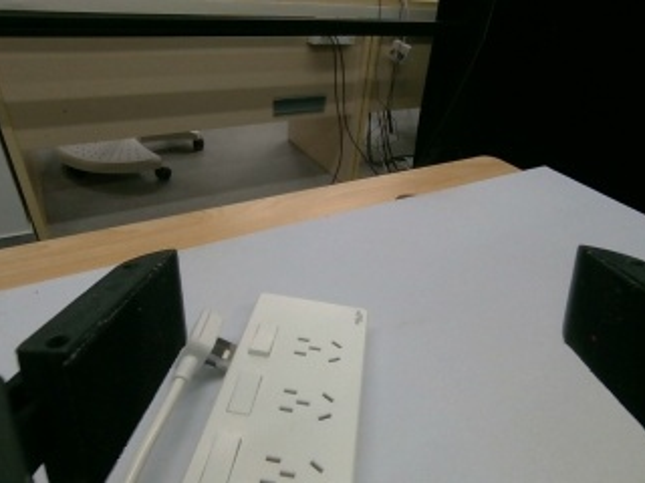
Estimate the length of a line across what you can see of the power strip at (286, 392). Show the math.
Real size ~ 8.4 cm
Edges: (222, 387), (358, 399)
Size in pixels = sqrt((358 - 222)**2 + (399 - 387)**2) = 137 px
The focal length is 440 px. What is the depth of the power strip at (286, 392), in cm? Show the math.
Distance from the camera = focal length * real size / size in pixels = 440 * 8.4 / 137 = 27.0 cm
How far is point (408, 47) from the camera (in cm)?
163.7
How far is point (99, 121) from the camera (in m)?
1.282
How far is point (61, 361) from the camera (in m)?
0.060
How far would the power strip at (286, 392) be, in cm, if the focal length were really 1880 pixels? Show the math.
Distance from the camera = focal length * real size / size in pixels = 1880 * 8.4 / 137 = 115.3 cm
